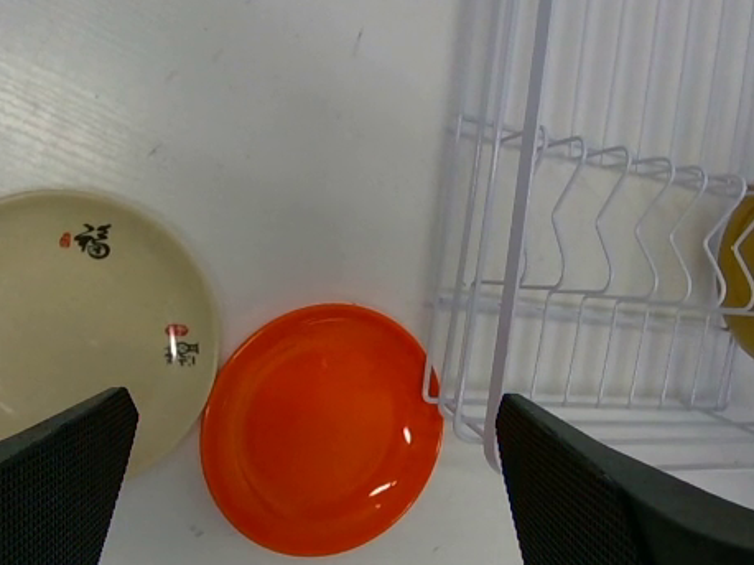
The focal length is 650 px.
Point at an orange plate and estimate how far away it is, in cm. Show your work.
Pixel: (323, 434)
Opposite edges: (202, 462), (425, 402)
Span in the image = √((425 − 202)² + (462 − 402)²) = 231 px
Actual span ≈ 13.8 cm
Distance = focal length × actual span ÷ span in the image = 650 × 13.8 ÷ 231 = 38.8 cm
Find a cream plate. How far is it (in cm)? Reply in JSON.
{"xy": [48, 298], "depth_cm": 32.0}
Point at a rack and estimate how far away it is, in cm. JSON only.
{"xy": [629, 46], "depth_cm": 43.5}
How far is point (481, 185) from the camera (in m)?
0.40
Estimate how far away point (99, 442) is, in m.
0.13
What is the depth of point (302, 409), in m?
0.37
